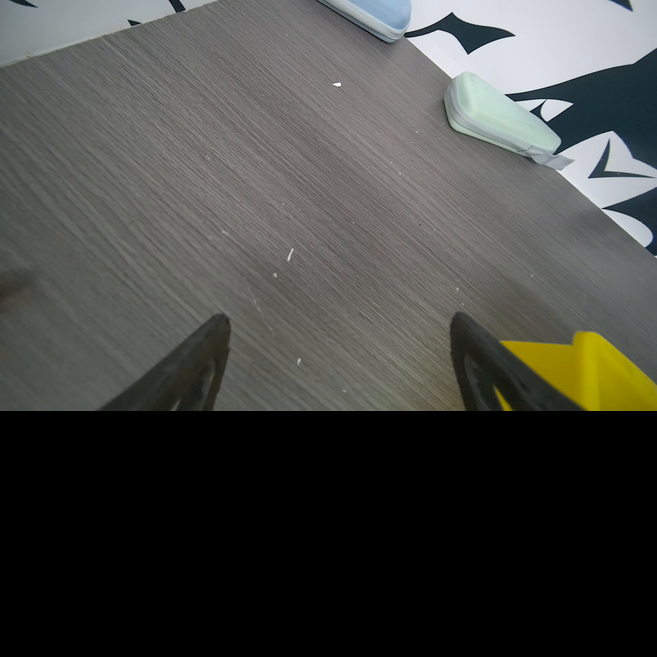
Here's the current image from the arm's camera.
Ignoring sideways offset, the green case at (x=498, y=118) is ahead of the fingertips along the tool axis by 262 mm.
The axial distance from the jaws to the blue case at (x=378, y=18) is 353 mm.
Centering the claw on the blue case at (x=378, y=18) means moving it 73 mm right and 160 mm up.
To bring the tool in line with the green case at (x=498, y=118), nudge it right.
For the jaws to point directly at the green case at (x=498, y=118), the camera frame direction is up.
